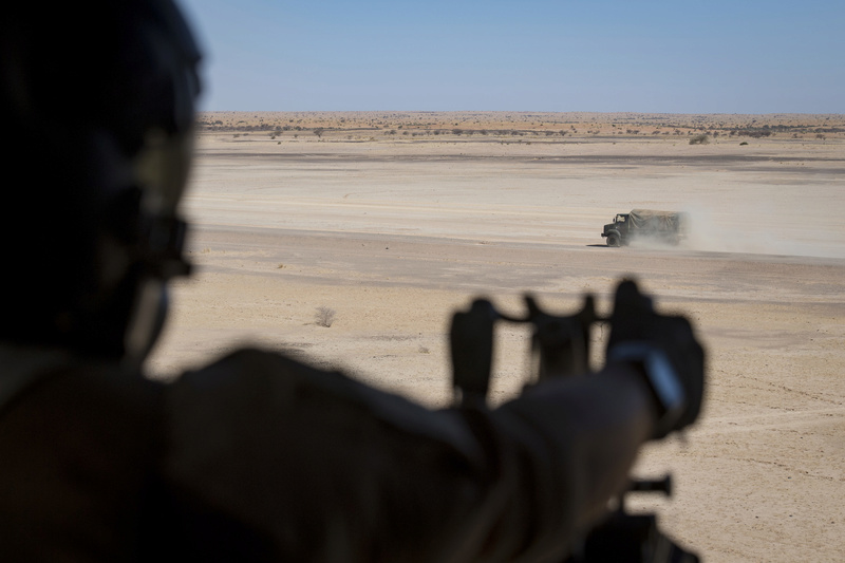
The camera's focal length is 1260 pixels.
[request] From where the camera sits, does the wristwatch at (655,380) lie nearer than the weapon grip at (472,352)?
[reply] Yep.
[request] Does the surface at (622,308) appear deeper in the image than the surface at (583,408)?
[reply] Yep.
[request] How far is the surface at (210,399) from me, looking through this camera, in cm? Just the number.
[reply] 83.3
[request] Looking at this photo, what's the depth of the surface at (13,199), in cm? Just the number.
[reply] 95.6
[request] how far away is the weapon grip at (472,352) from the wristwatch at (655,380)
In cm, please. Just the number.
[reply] 29.1
